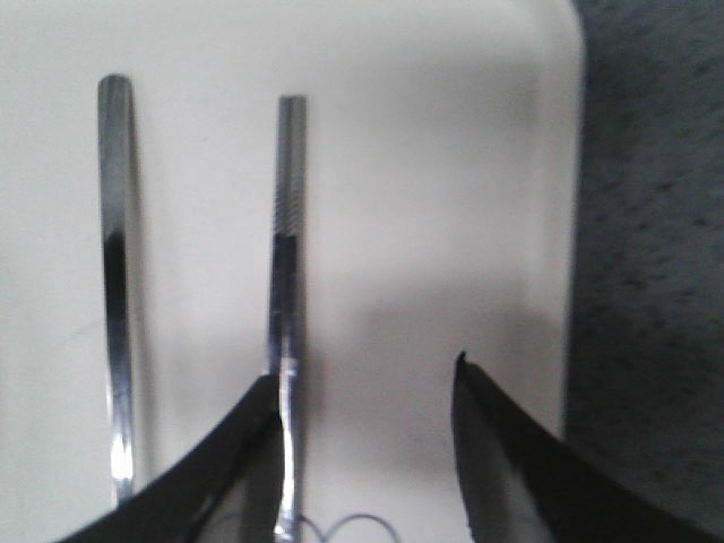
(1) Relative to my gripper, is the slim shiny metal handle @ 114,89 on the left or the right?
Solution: left
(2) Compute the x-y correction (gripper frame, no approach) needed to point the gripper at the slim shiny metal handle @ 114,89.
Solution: left 7.7 centimetres; up 5.9 centimetres
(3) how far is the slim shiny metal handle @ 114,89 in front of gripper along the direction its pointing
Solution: 7.7 centimetres
